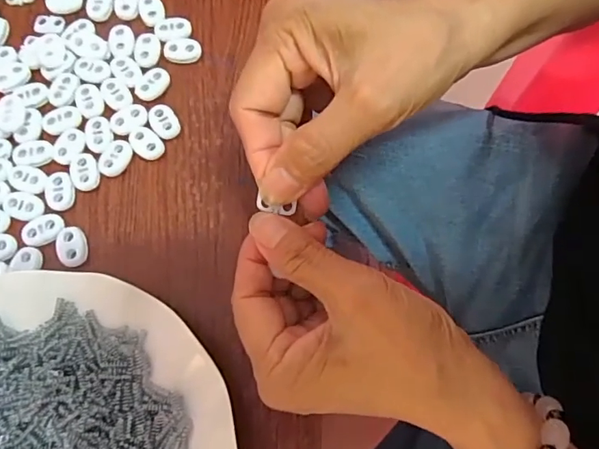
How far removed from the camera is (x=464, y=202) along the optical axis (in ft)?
1.199

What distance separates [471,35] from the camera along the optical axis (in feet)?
0.704

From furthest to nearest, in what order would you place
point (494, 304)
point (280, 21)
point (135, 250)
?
point (494, 304) → point (135, 250) → point (280, 21)

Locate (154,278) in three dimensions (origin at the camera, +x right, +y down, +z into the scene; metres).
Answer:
(-0.078, 0.029, 0.268)

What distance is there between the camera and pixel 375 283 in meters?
0.187

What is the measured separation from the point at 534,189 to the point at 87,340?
319 millimetres

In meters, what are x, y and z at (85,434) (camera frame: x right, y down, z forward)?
(-0.099, 0.097, 0.226)

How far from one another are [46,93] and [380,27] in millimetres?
212

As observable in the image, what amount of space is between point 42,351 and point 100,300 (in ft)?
0.121

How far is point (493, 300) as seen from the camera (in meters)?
0.376

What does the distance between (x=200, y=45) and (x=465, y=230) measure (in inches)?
8.98

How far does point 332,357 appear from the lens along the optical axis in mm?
191

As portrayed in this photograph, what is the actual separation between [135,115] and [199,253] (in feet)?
0.304

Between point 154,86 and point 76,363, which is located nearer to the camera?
point 76,363

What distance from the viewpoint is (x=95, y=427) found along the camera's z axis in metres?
0.228

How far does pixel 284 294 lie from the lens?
23.1cm

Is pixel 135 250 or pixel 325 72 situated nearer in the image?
pixel 325 72

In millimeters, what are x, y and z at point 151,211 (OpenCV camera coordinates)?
(-84, -7, 282)

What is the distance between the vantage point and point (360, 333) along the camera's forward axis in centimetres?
18.3

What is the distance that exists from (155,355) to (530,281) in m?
0.269

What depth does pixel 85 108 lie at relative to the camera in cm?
29.6

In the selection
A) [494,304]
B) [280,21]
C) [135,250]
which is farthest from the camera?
[494,304]

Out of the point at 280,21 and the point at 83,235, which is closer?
the point at 280,21
